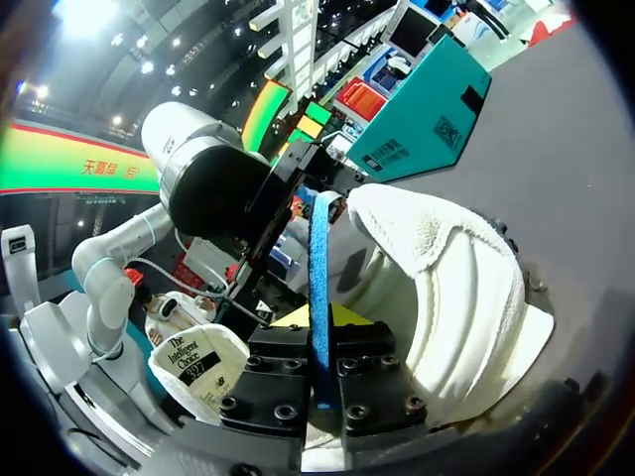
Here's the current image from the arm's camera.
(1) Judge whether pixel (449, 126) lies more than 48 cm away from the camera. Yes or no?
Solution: No.
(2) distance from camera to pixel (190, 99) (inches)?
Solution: 173.6
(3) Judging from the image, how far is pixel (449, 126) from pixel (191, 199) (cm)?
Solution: 35.0
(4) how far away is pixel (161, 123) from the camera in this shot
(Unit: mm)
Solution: 180
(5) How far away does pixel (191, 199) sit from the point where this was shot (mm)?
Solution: 111
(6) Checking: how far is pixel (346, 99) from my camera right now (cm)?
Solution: 653.9
